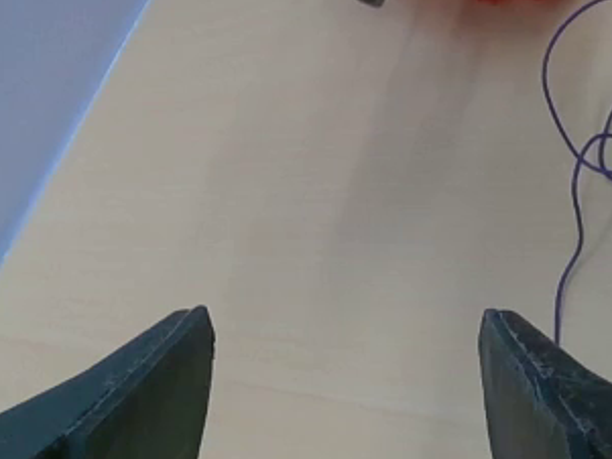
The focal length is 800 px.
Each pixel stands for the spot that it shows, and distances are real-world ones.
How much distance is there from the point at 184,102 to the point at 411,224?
269mm

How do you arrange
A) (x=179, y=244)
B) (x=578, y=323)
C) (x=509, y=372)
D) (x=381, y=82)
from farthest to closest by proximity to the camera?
(x=179, y=244) > (x=381, y=82) > (x=578, y=323) > (x=509, y=372)

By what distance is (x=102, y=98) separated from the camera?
2.257 feet

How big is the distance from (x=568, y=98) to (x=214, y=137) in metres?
0.257

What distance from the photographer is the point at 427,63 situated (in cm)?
45.1

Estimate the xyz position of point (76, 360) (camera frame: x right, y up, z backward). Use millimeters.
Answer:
(-142, -81, -506)

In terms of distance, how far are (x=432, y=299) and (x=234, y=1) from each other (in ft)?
1.207

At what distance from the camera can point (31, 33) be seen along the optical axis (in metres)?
0.666

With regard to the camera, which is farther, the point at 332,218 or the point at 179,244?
the point at 179,244

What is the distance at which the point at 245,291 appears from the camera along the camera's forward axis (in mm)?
444

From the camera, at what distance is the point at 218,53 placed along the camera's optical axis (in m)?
0.607

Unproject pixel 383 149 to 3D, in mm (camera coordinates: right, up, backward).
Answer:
(43, 44, -435)

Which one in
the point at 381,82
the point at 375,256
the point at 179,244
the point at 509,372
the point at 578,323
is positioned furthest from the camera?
the point at 179,244

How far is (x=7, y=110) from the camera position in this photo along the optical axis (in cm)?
65.3

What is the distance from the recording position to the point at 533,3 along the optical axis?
0.423 metres

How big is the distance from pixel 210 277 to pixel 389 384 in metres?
0.156

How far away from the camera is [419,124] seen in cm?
42.7

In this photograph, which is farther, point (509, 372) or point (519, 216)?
point (519, 216)

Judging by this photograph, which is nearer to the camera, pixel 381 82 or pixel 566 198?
pixel 566 198

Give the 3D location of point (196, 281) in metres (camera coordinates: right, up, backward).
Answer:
(-0.064, -0.030, -0.475)

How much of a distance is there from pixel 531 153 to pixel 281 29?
0.257 meters

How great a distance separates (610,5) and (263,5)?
0.291m

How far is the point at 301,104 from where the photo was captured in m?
0.506
